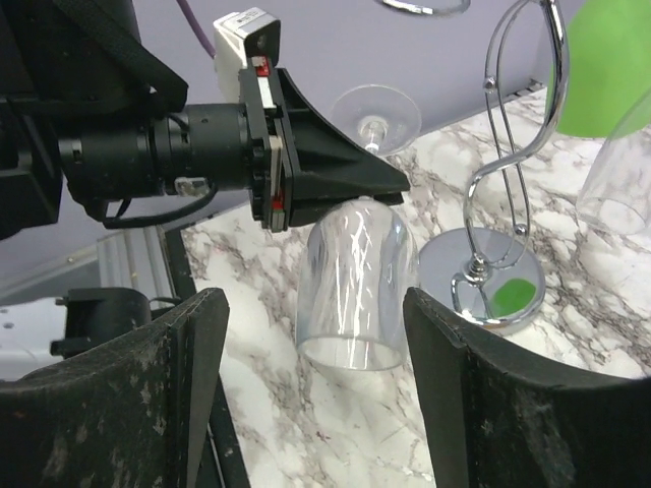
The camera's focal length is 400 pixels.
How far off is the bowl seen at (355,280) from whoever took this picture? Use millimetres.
about 219 millimetres
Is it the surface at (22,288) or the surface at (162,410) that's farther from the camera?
the surface at (22,288)
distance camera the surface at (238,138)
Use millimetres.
about 239 millimetres
